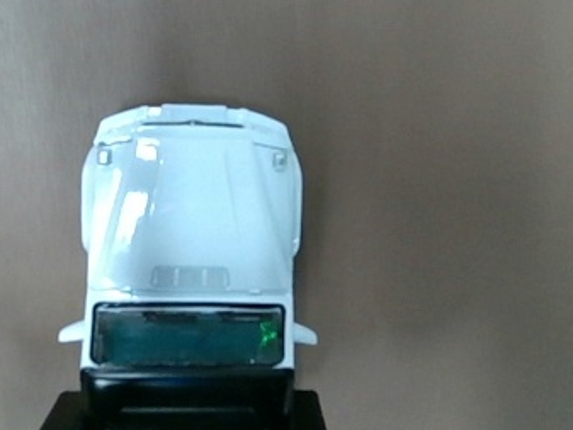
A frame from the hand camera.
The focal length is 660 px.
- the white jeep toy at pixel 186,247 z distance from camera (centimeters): 14
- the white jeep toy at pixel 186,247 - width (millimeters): 48
